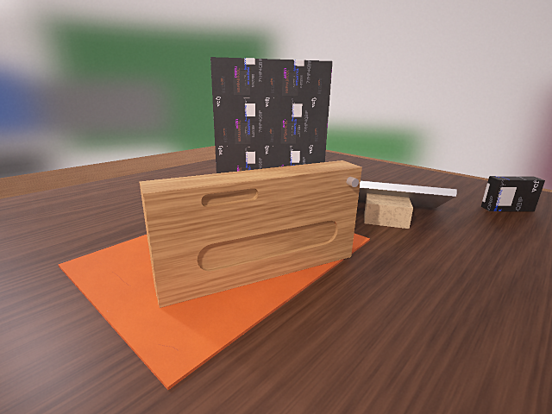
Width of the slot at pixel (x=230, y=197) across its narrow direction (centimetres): 1 cm
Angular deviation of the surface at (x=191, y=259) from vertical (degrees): 0 degrees
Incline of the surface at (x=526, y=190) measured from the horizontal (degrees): 90 degrees
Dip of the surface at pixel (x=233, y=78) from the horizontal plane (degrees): 90 degrees
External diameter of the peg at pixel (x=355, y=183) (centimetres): 1 cm
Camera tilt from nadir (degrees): 69 degrees
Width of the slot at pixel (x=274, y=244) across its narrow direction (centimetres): 3 cm
